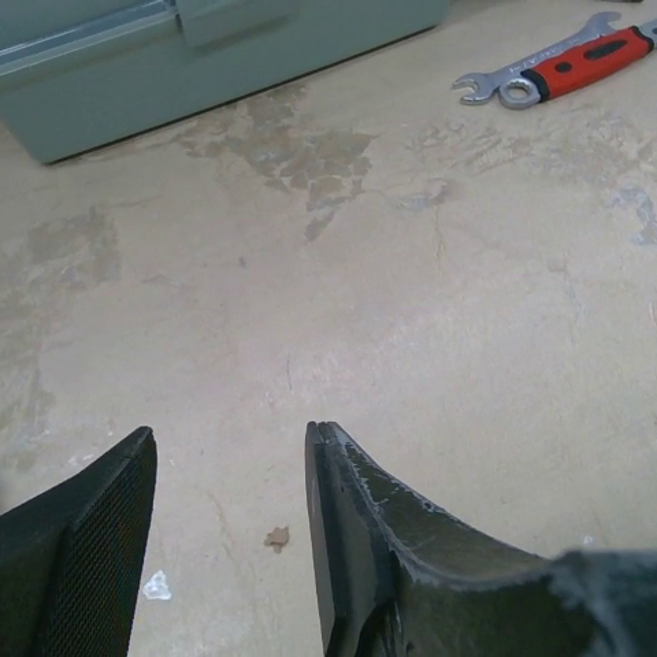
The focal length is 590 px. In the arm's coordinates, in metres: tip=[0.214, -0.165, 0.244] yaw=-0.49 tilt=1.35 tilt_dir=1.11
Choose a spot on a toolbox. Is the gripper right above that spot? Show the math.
Toolbox: at (85, 69)
Where the gripper would land: (304, 562)
Error right in the image ≈ -0.148 m
Error up in the image ≈ 0.338 m
Image right, in the arm's axes = (cos(yaw), sin(yaw)) = (cos(-0.49), sin(-0.49)) = (0.882, -0.471)
Image up, in the arm's axes = (-sin(yaw), cos(yaw)) = (0.471, 0.882)
Move = error right × image right + error up × image up = -0.148 × (0.882, -0.471) + 0.338 × (0.471, 0.882) = (0.029, 0.368) m
Goal = tip + move = (0.214, -0.165) + (0.029, 0.368) = (0.243, 0.203) m
Length of the move = √(0.029² + 0.368²) = 0.369 m
Lined up (within 0.02 m)? 0.369 ≥ 0.02, so no
